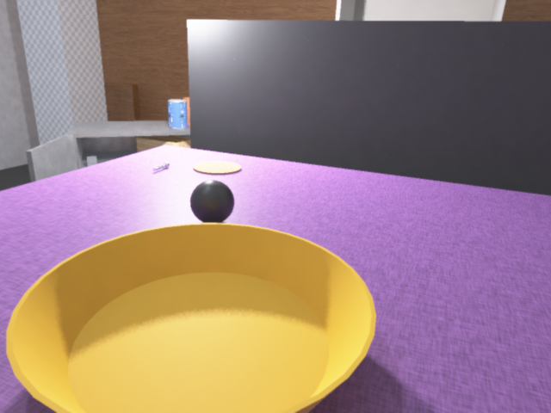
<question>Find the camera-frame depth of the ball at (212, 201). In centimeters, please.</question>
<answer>~46.8 cm</answer>
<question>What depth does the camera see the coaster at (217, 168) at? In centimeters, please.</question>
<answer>~75.1 cm</answer>
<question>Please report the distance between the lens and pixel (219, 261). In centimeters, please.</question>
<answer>~38.1 cm</answer>
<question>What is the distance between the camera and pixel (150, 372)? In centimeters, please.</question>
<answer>~25.3 cm</answer>
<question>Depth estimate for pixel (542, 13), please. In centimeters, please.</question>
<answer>~213.1 cm</answer>
